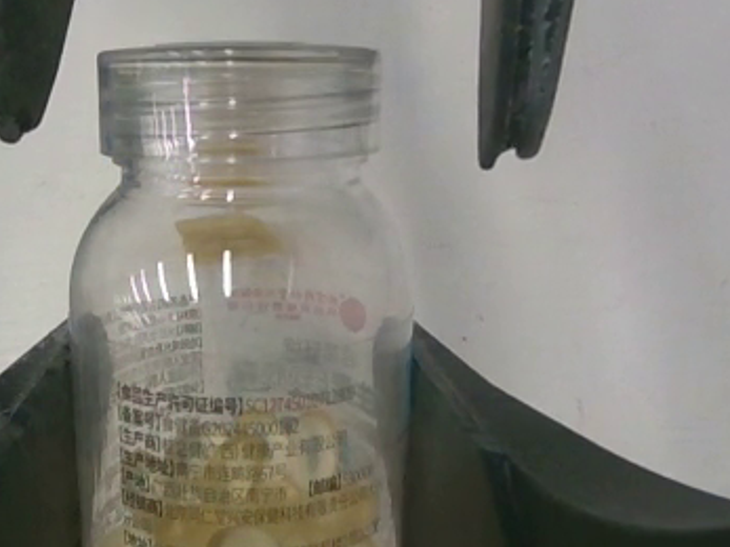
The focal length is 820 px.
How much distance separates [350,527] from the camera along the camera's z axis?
0.371 ft

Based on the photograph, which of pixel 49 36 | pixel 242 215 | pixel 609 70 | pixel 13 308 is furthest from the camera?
pixel 609 70

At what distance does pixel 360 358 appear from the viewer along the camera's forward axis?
109mm

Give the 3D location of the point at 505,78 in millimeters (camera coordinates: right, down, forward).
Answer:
(18, -26, 110)

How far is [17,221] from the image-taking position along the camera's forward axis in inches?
14.17

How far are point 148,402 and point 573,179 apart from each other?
0.996 feet

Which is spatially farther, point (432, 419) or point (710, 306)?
point (710, 306)

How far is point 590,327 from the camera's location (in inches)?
13.49

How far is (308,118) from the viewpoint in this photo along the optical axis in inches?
3.93

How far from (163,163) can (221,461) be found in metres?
0.04

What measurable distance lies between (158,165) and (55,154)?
1.011 feet

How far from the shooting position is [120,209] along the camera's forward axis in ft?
0.35

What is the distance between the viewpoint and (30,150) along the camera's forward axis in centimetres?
37.9

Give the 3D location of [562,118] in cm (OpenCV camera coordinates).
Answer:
(9.1, -7.2, 39.3)

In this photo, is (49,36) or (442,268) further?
(442,268)

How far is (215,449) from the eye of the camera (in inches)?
4.06

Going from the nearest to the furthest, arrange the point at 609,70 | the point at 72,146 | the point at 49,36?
the point at 49,36 → the point at 72,146 → the point at 609,70

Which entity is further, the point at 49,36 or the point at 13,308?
the point at 13,308

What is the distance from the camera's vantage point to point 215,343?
0.10m

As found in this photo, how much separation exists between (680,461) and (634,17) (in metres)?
0.22

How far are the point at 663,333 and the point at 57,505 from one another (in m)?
0.28

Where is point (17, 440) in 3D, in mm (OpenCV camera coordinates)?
(-39, 19, 89)

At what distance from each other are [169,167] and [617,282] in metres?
0.28
